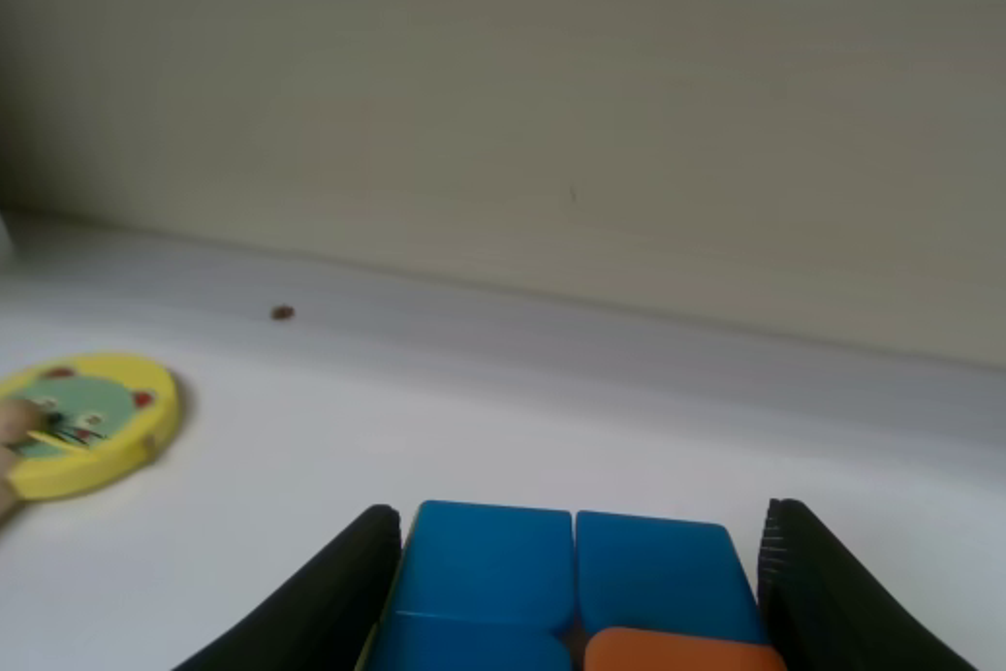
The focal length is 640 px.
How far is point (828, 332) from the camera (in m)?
0.24
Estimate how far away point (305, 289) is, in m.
0.24
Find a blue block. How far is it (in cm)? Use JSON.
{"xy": [661, 575], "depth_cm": 8.7}
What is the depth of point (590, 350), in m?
0.23
